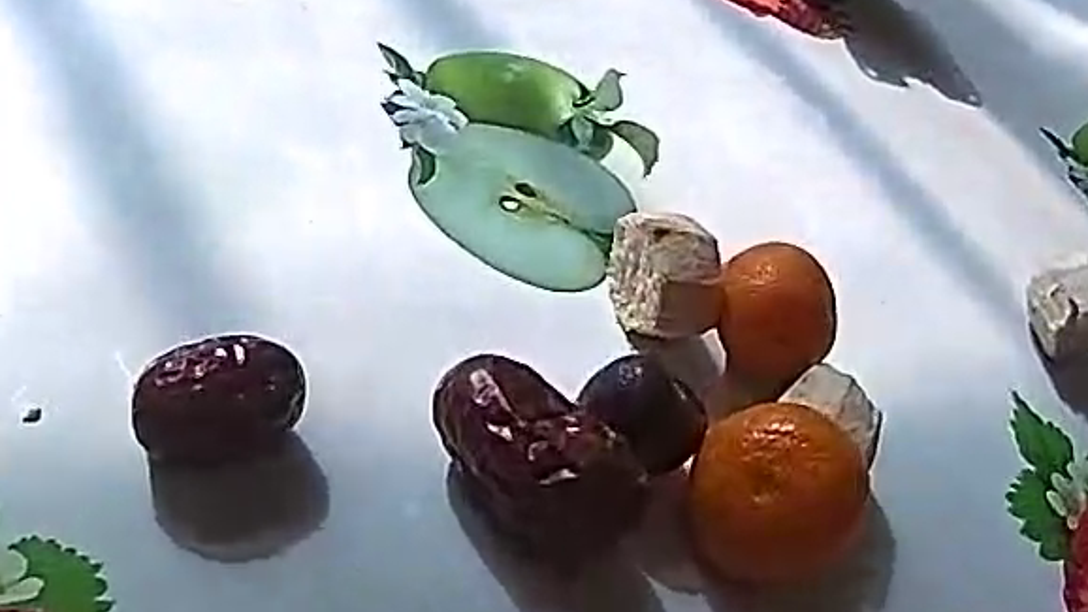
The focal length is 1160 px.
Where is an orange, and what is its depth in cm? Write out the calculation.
Location: (772, 492)
Edge pixels: (777, 402), (777, 582)
Size in the image = 582 - 402 = 180 px
Physical size: about 3.4 cm
Depth = focal length * physical size / size in the image = 1160 * 3.4 / 180 = 21.9 cm
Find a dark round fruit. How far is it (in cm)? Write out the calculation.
Location: (657, 417)
Edge pixels: (603, 365), (694, 453)
Size in the image = sqrt((694 - 603)^2 + (453 - 365)^2) = 127 px
Physical size: about 2.4 cm
Depth = focal length * physical size / size in the image = 1160 * 2.4 / 127 = 21.9 cm
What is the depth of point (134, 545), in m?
0.193
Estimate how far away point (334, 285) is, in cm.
24.2
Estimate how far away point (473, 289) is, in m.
0.252
